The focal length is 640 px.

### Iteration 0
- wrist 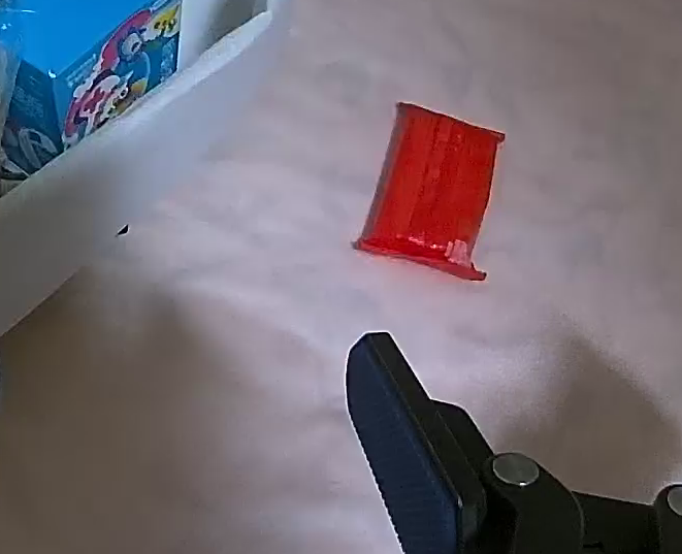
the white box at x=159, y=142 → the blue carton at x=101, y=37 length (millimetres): 46
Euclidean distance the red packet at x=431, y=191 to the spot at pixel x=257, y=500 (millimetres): 172

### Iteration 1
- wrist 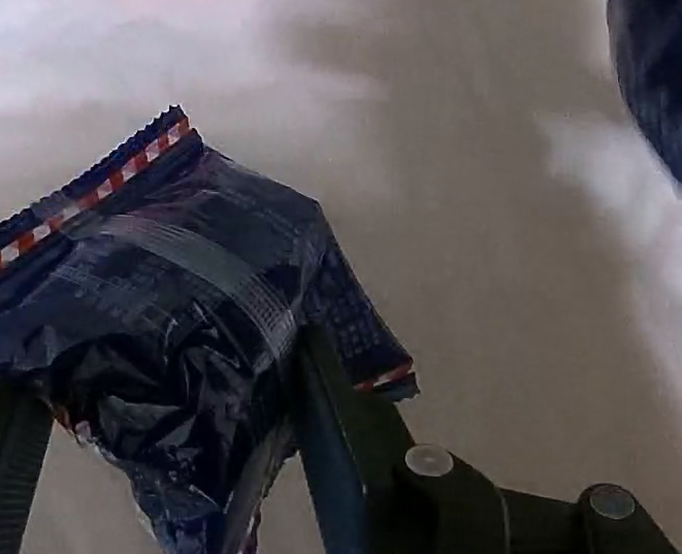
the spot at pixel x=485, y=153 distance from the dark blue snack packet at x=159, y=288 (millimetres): 152
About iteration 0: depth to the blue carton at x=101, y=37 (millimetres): 209
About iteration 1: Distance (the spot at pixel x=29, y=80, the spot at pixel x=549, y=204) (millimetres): 196
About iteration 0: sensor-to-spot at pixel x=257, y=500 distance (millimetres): 247
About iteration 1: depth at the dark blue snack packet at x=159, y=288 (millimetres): 98
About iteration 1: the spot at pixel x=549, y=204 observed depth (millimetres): 215
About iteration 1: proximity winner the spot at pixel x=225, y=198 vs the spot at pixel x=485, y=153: spot at pixel x=225, y=198
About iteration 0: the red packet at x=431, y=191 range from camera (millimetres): 323
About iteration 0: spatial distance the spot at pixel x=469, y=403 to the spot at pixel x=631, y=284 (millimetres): 131
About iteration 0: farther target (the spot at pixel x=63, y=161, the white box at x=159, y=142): white box at x=159, y=142
